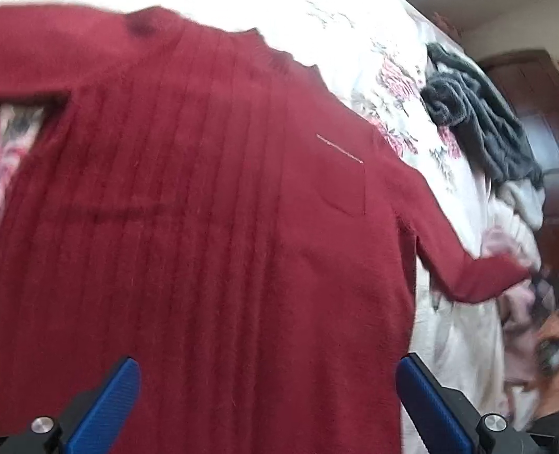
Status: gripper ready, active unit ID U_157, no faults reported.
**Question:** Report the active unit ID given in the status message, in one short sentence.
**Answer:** The active unit ID is U_157.

**Question:** What is the distance between the camera and the dark grey garment at column 476, row 120? Report lengths in cm. Reply in plain English.
**Answer:** Measured from the camera, the dark grey garment at column 476, row 120 is 74.6 centimetres away.

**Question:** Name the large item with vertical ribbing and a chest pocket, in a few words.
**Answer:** A long-sleeved knitted garment.

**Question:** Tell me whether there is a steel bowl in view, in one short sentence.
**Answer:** No, there is no steel bowl in view.

**Question:** How much is the distance from the spot at pixel column 340, row 394 to the dark grey garment at column 476, row 120? Report lengths in cm. Reply in plain English.
**Answer:** Straight-line distance, the spot at pixel column 340, row 394 to the dark grey garment at column 476, row 120: 82.5 centimetres.

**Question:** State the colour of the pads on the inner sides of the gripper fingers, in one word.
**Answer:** Blue

